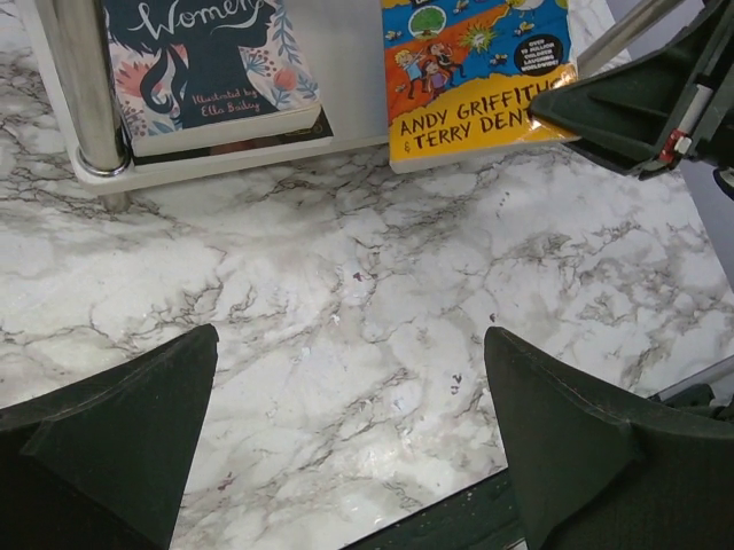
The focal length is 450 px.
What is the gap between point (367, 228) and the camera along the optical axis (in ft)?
1.427

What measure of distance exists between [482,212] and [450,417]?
8.90 inches

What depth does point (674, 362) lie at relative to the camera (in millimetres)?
564

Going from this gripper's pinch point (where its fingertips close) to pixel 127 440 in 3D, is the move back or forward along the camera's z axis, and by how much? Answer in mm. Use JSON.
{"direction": "back", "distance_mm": 56}

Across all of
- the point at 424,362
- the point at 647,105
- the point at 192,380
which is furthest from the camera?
the point at 424,362

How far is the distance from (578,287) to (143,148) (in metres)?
0.471

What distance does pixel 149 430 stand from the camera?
4.05 inches

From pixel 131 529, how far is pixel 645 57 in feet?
1.126

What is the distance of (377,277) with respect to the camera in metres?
0.425

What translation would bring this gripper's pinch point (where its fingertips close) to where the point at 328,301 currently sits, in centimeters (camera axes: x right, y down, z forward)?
(-3.1, 0.0, 24.9)

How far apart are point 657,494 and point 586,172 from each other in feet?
2.024

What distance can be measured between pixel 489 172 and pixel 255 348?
1.099ft

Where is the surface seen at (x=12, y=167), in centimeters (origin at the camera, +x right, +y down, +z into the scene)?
(-26.4, -8.3, 32.7)

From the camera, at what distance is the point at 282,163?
41.8 cm

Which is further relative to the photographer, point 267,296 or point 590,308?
point 590,308

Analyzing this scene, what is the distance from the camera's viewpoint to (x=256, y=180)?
40.2 cm

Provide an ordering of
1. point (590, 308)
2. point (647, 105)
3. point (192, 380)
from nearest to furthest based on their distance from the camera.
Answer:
point (192, 380)
point (647, 105)
point (590, 308)

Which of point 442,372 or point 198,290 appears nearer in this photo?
point 198,290

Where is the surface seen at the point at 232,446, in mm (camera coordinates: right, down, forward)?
(-104, 124, 335)

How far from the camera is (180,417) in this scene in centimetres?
11.9

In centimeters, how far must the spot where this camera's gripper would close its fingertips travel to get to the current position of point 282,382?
23.2

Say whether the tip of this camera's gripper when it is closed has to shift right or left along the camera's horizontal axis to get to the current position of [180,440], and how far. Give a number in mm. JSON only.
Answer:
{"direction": "left", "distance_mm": 44}

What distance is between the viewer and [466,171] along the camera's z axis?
50.9 centimetres

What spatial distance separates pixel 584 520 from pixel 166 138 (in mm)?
294

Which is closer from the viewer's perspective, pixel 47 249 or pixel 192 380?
pixel 192 380

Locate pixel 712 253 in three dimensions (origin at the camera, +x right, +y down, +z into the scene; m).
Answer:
(0.514, -0.040, 0.668)

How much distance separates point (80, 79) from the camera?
0.707ft
